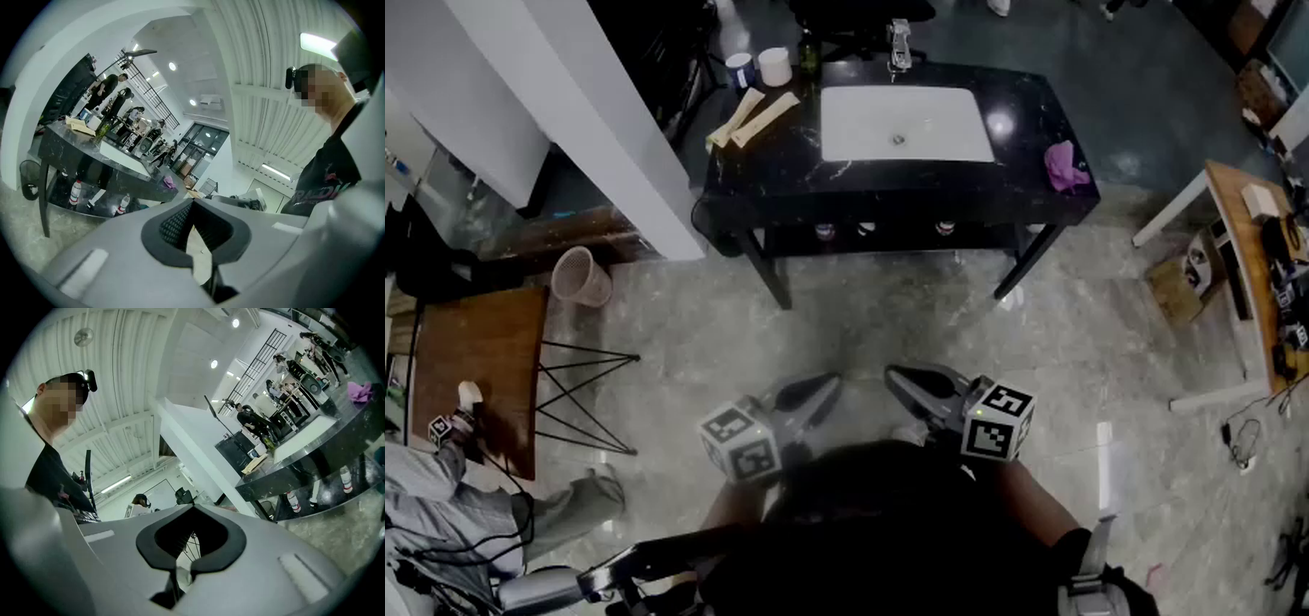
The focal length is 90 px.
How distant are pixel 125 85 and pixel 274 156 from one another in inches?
291.96

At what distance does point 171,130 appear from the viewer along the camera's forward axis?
276.28 inches

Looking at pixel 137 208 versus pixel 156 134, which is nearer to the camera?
pixel 137 208

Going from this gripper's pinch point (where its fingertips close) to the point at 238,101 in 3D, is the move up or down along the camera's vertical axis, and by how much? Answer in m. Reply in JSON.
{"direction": "up", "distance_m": 1.178}

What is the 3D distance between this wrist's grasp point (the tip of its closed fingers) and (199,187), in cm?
477.0

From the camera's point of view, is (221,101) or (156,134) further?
(221,101)

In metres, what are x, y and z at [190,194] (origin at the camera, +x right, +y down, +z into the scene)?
(-0.033, 0.815, 1.703)

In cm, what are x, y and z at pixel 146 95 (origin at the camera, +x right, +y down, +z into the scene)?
(-291.1, -376.7, 485.2)

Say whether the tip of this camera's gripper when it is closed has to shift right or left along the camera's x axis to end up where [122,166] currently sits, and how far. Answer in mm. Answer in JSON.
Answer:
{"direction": "left", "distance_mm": 418}

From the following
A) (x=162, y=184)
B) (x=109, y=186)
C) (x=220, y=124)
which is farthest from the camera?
(x=220, y=124)

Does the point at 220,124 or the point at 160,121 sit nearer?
the point at 160,121

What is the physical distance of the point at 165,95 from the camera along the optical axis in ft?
18.524

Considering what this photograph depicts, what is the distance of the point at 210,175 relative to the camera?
4622 mm

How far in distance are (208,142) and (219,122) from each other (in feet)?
5.348

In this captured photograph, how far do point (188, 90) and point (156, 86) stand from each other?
2.217 metres

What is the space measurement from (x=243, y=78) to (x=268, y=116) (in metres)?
0.920

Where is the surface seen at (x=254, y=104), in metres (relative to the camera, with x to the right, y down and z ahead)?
(1.275, -1.002, 1.496)

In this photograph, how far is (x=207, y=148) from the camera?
231.45 inches

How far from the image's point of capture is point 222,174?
4.410 metres

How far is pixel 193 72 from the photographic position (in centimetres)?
424.2

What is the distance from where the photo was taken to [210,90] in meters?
4.812

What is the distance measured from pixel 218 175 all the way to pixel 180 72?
6540 millimetres

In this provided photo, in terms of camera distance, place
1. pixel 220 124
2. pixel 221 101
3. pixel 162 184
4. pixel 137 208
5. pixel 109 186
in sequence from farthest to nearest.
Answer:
pixel 220 124 > pixel 221 101 > pixel 137 208 > pixel 162 184 > pixel 109 186

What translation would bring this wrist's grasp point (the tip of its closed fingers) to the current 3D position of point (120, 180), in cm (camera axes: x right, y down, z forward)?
(-39.7, 9.7, 30.4)

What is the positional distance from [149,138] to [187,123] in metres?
5.171

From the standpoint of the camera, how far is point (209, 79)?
4.219 m

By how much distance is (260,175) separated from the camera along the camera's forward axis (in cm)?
365.2
